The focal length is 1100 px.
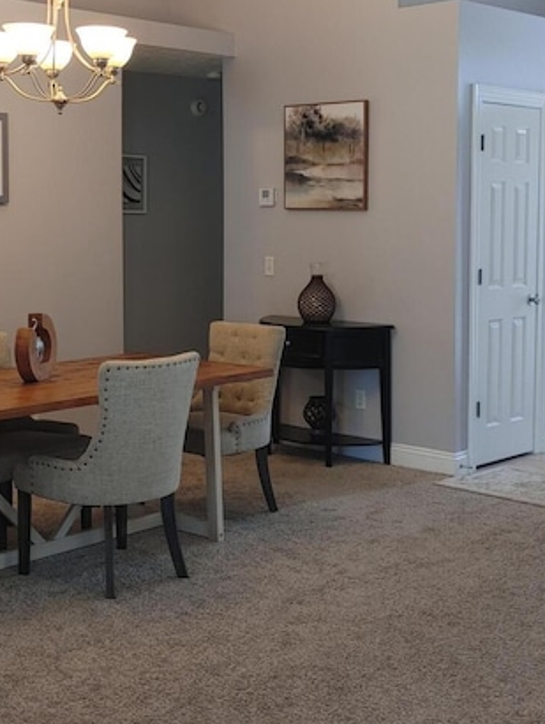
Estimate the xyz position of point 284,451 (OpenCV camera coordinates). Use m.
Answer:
(0.07, 0.53, 6.57)

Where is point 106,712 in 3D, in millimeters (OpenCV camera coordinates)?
(-466, 980, 3116)

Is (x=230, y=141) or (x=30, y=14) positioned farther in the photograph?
(x=230, y=141)

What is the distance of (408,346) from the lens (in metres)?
6.00

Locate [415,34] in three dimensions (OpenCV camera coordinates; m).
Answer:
(0.76, -1.74, 5.76)

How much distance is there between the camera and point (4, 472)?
4.38 m

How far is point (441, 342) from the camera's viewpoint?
19.2ft

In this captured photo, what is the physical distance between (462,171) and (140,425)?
8.75 ft

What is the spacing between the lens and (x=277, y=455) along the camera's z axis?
6514mm

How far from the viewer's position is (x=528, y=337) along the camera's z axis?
6.36 metres

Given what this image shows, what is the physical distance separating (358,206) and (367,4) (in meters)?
1.11

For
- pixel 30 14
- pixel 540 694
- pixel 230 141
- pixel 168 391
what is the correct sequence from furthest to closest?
pixel 230 141 → pixel 30 14 → pixel 168 391 → pixel 540 694

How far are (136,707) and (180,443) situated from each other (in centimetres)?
116

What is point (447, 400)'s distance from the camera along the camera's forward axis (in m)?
5.88

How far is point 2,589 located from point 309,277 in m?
2.93

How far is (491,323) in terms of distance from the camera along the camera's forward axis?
605cm

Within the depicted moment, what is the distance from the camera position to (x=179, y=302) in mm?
8190

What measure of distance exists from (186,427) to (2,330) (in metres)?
1.86

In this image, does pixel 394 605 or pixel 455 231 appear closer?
pixel 394 605

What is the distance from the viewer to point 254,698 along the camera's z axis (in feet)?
10.5

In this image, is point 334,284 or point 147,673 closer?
point 147,673

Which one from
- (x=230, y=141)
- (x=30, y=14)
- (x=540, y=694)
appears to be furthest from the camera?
(x=230, y=141)

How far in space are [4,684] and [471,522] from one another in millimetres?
2458
